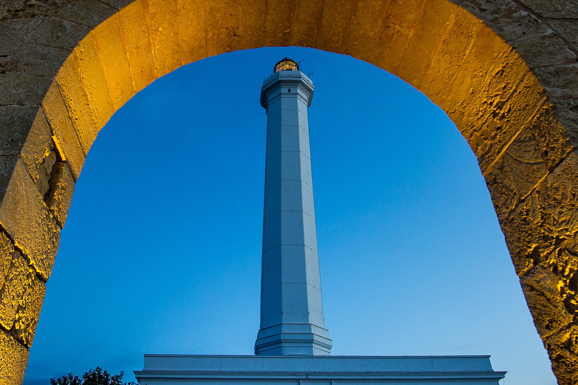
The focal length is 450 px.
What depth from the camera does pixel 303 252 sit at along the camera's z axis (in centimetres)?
1500

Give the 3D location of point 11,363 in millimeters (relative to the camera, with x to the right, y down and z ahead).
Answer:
(-1072, 657, 1724)

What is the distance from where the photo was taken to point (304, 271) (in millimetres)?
14532

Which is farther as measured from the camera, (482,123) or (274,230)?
(274,230)

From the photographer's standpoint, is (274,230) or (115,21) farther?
(274,230)

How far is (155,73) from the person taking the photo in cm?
294

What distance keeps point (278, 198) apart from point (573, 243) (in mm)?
14376

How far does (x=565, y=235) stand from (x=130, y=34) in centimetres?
238

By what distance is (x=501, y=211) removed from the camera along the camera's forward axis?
243 centimetres

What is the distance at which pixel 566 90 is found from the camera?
214 cm

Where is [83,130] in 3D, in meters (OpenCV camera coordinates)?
(-1.14, -0.34, 2.38)

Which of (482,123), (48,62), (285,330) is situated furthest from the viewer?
(285,330)

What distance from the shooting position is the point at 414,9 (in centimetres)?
265

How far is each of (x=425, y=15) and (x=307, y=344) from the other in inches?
494

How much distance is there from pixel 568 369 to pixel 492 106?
1.28m

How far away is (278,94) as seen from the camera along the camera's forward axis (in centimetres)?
2027

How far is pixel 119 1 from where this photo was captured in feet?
7.64

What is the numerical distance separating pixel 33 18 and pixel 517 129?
8.43ft

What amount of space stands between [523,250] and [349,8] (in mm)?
1670

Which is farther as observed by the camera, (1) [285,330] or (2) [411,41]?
(1) [285,330]

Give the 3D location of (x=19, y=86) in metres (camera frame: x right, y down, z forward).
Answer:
(-1.26, -0.50, 1.97)

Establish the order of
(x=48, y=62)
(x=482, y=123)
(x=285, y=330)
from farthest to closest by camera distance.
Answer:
(x=285, y=330), (x=482, y=123), (x=48, y=62)

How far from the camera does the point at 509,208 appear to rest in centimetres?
238
